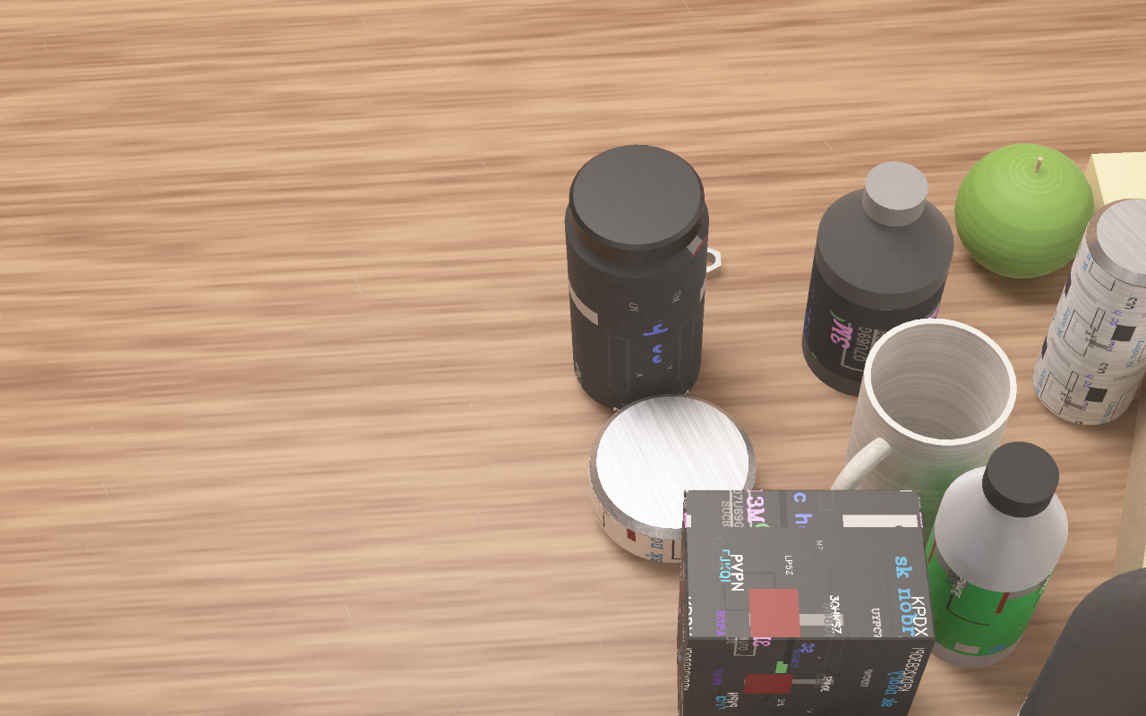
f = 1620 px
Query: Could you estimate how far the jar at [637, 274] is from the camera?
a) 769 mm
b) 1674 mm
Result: a
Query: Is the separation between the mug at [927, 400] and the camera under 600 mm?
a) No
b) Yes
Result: a
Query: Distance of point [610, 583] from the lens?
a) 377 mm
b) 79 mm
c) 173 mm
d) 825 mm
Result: d
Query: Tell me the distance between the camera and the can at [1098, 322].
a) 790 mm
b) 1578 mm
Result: a
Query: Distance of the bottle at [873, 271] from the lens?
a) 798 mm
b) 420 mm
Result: a
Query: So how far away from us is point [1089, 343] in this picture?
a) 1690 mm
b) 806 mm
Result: b
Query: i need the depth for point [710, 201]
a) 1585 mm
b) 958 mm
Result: b
